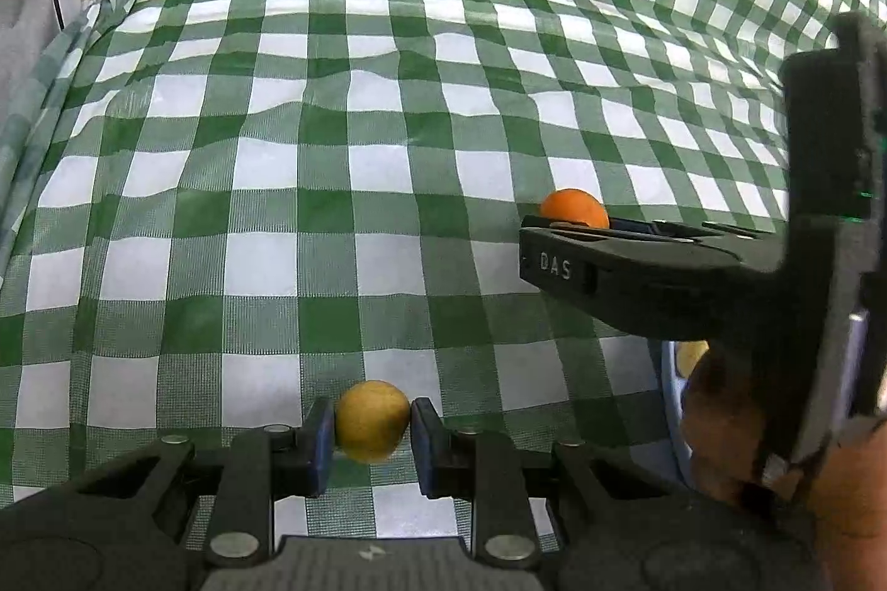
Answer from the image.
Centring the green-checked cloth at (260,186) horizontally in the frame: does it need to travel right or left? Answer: right
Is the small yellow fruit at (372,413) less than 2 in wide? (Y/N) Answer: Y
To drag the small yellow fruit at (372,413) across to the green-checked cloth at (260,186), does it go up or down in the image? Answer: up
